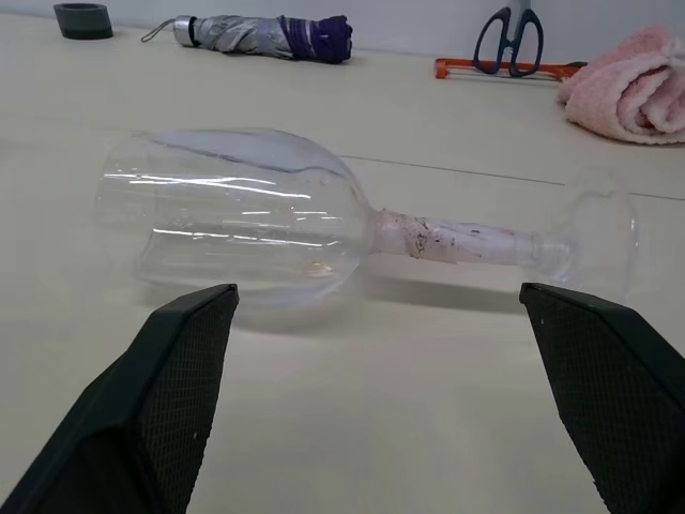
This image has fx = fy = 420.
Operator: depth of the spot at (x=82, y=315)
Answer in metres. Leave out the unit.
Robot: 0.167
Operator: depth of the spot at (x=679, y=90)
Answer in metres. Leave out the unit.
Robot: 0.357
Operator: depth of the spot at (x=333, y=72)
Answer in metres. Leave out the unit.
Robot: 0.519
